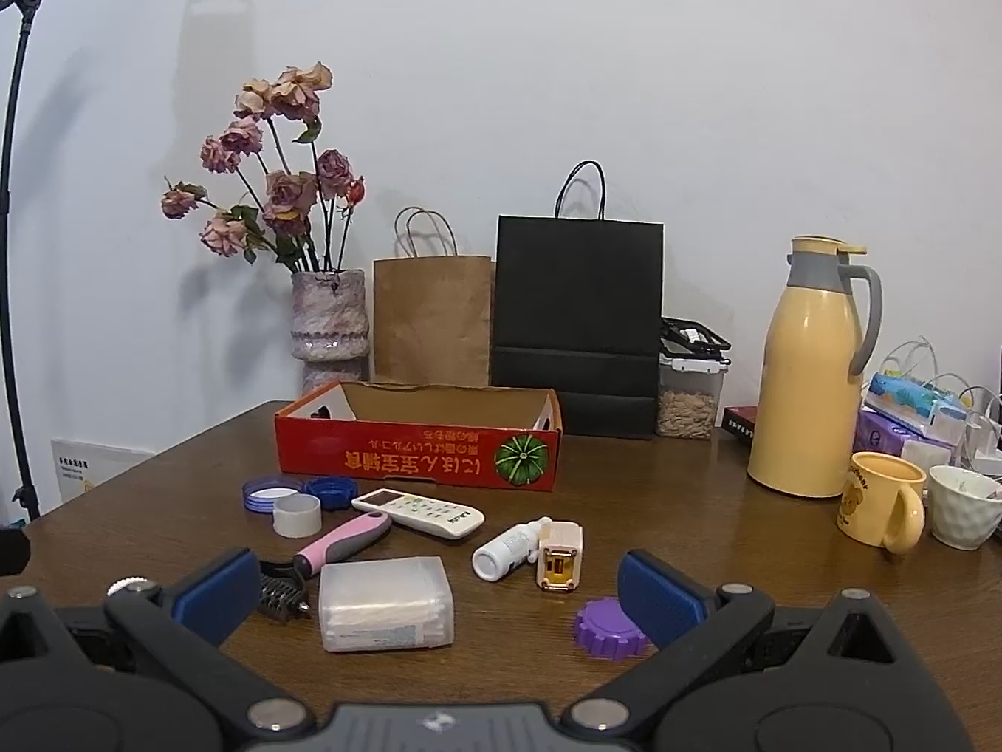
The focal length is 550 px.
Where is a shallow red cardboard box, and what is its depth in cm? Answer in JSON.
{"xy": [445, 435], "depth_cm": 58.7}
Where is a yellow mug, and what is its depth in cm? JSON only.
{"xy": [880, 511], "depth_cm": 41.1}
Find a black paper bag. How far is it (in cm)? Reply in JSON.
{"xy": [577, 304], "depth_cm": 77.1}
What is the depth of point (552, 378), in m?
0.802
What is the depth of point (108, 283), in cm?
106.4
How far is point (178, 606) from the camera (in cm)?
9.1
